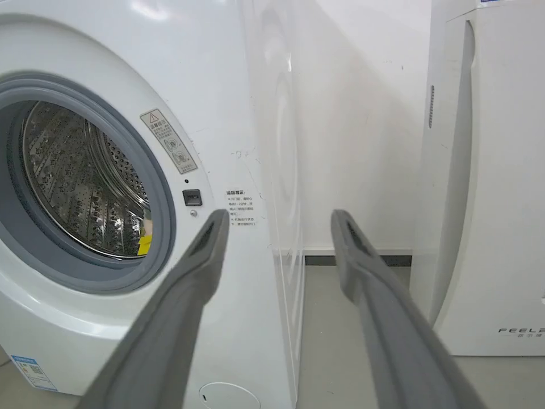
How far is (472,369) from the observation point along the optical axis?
582 mm

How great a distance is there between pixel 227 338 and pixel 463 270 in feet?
1.405

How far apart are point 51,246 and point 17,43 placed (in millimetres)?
344

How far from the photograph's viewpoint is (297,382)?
560 mm

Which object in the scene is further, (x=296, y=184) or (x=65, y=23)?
(x=296, y=184)

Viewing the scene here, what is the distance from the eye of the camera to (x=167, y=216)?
1.251 feet

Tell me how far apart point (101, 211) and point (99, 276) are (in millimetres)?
251

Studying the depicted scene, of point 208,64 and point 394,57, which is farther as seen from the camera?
point 394,57

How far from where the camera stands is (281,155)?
472mm

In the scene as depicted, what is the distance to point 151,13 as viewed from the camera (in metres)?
0.265

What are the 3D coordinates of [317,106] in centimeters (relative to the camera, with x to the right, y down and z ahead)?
(12.6, -27.3, 77.3)

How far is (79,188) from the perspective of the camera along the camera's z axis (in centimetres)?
64.3

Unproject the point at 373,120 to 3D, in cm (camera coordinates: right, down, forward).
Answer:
(27.6, -23.2, 76.0)

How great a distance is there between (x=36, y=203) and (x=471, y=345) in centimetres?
92.8

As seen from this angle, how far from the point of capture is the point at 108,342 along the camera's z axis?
0.486m

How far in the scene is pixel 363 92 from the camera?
0.738 metres

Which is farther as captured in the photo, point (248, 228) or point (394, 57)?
point (394, 57)

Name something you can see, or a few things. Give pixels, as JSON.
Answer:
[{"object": "plush toy", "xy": [144, 241]}]
